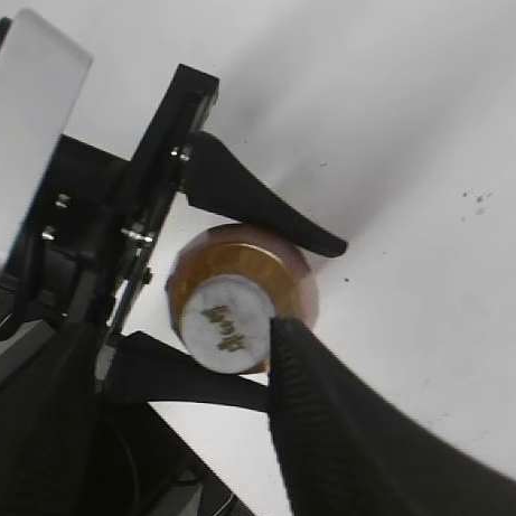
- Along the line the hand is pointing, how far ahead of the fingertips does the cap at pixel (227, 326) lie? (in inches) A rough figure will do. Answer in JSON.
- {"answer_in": 2}
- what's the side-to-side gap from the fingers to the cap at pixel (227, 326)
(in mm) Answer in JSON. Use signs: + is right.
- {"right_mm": 15}
